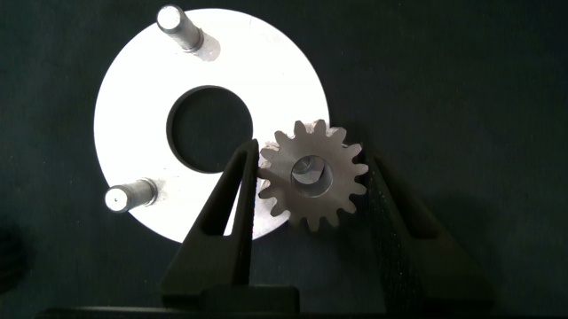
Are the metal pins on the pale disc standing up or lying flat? The pins are standing up from the disc.
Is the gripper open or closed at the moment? Partly open, around a gear
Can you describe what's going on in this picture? A dark two-fingered gripper has a grey toothed gear between its fingertips. Beneath it is a shiny, pale round plate with a hole in the middle and metal pins sticking up from it. Everything is set against a dark surface.
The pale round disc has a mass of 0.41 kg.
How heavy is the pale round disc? 0.41 kg
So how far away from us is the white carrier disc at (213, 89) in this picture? 16.8 centimeters
